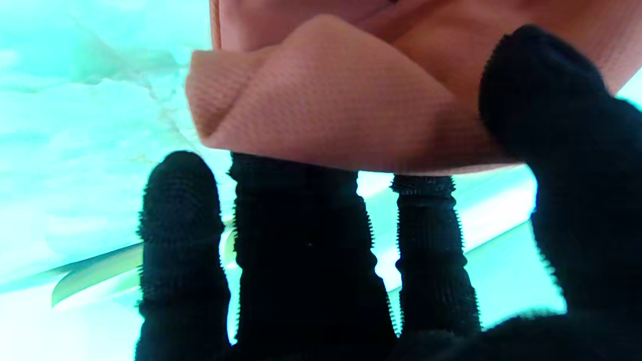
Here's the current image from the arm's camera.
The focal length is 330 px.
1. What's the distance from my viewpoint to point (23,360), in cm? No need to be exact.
Approx. 42 centimetres.
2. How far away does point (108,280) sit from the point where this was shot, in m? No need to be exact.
Approx. 0.46 metres.
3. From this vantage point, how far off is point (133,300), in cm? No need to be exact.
Approx. 46 centimetres.
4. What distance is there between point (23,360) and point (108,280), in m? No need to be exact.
Approx. 0.12 metres.
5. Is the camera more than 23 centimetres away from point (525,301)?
Yes.
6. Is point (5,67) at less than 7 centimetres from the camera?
No.
